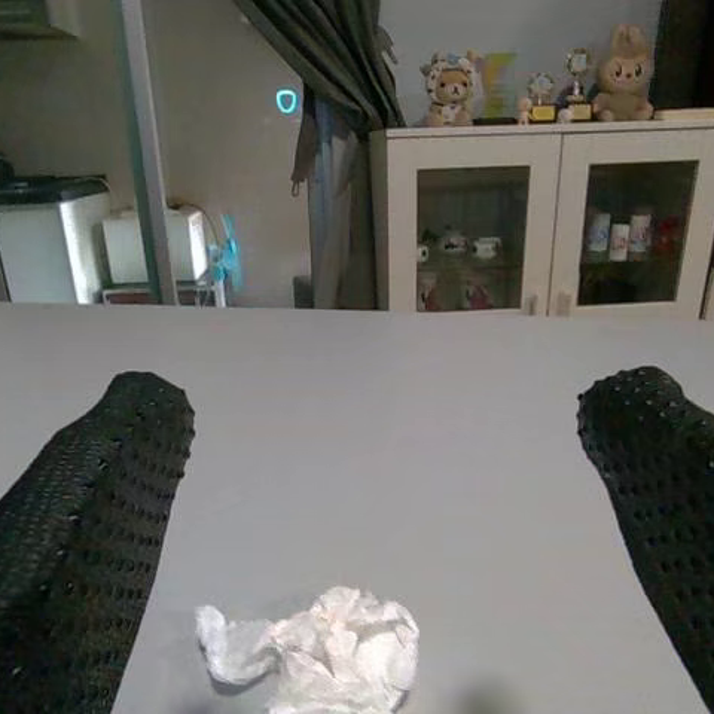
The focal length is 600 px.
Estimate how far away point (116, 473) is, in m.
0.072
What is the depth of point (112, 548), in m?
0.070
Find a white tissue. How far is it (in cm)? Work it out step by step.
Pixel: (342, 655)
Edge pixels: (203, 650), (417, 650)
Apparent span = 417 - 203 = 214 px
Real span ~ 6.9 cm
Depth = focal length * real span / apparent span = 600 * 6.9 / 214 = 19.3 cm
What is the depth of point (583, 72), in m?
1.355
